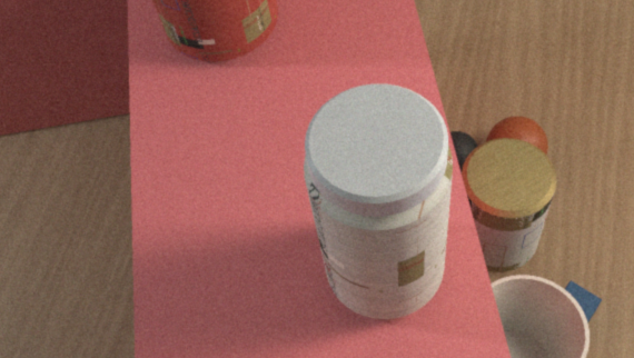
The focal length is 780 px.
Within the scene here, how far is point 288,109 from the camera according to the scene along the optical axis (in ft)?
1.62

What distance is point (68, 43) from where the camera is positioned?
722mm

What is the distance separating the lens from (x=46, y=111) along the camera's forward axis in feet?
2.62

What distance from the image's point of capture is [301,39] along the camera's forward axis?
0.52 m

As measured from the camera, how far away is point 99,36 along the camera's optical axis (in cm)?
71.8

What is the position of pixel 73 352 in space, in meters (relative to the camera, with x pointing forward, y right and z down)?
(0.688, -0.213, 0.153)

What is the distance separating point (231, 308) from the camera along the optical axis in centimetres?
42.6

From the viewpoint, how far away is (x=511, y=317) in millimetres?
634

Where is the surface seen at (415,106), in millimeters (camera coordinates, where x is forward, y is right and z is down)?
(327, 41, -31)

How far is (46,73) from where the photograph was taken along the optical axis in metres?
0.75

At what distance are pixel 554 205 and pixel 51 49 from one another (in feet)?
1.58
